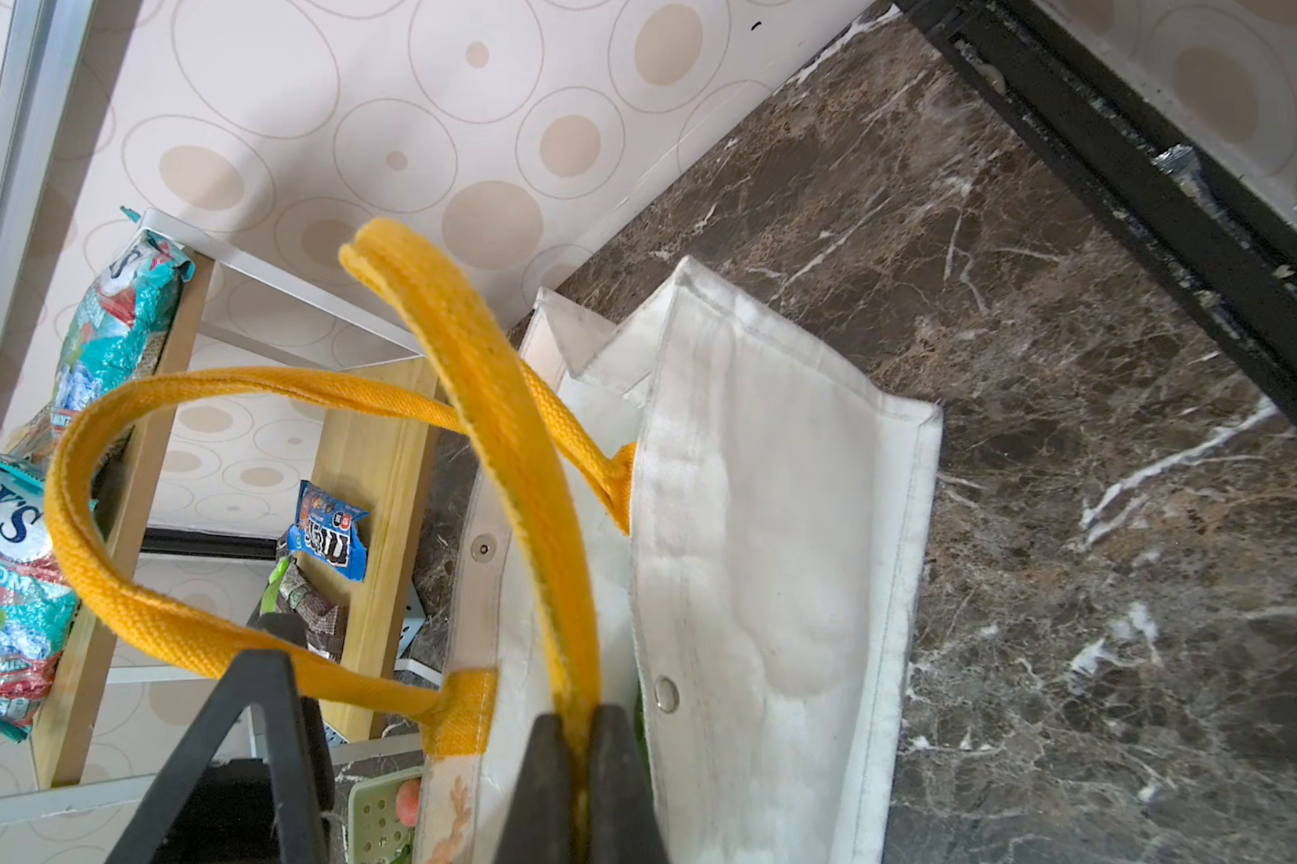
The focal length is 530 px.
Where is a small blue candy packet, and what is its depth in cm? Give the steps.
Position in the image: (324, 532)
Edge pixels: (318, 558), (346, 503)
Apparent size = sqrt((346 - 318)**2 + (558 - 503)**2) = 62 px
Actual size ~ 5.1 cm
Distance = focal length * actual size / apparent size = 530 * 5.1 / 62 = 43.6 cm
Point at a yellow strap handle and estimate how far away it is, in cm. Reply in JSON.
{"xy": [506, 408], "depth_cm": 8.9}
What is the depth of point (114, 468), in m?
0.31
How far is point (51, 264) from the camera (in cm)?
46.5
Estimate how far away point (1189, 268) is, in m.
0.29
